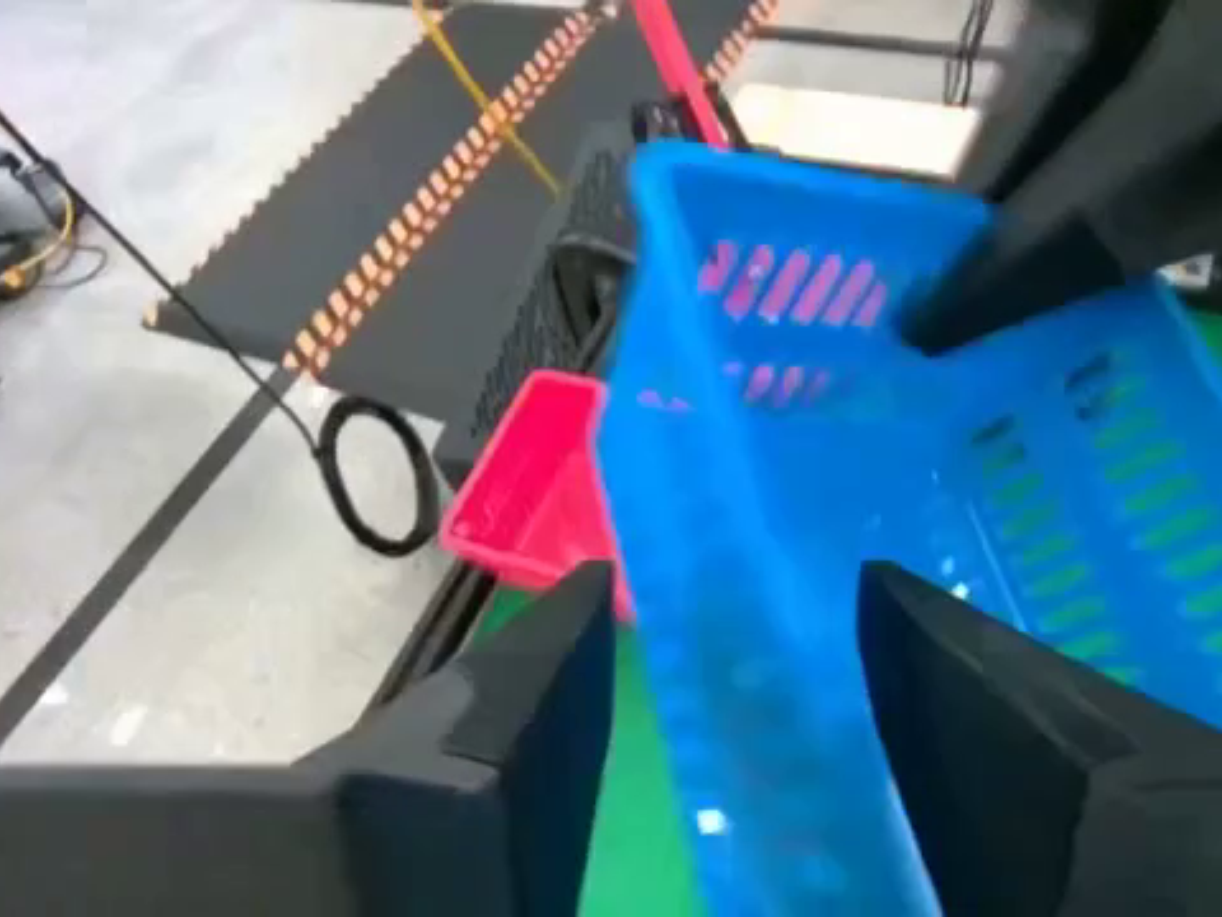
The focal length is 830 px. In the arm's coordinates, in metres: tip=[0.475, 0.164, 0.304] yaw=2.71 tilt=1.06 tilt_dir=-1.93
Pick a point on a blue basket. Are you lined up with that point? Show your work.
Blue basket: at (1045, 467)
Where the gripper would land if lowered straight down: (740, 610)
Offset right in the picture ~ 0.068 m
Offset up in the picture ~ 0.062 m
Picture right, in the arm's axes = (cos(yaw), sin(yaw)) = (cos(2.71), sin(2.71)) = (-0.908, 0.418)
Picture up, in the arm's axes = (-sin(yaw), cos(yaw)) = (-0.418, -0.908)
Move = offset right * picture right + offset up * picture up = 0.068 * (-0.908, 0.418) + 0.062 * (-0.418, -0.908) = (-0.088, -0.028) m
New position = tip + move = (0.475, 0.164) + (-0.088, -0.028) = (0.387, 0.136) m
Distance to move = sqrt((-0.088)**2 + (-0.028)**2) = 0.092 m
Lined up (within 0.02 m)? 0.092 >= 0.02, so no
